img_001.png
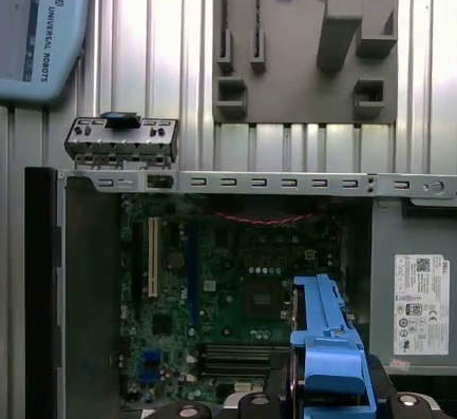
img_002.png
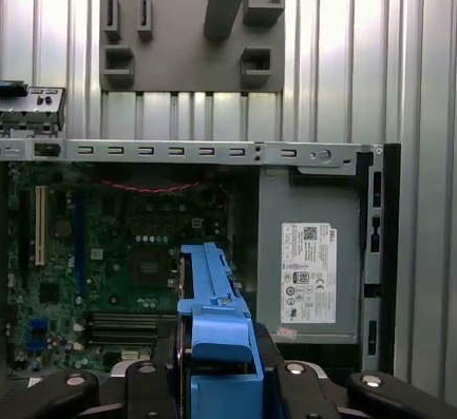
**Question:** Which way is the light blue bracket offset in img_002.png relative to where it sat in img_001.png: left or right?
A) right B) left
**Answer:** B

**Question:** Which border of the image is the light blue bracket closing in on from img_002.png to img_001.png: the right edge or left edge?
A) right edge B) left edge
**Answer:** A

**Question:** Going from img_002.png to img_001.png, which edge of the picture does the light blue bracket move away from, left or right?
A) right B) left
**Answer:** B

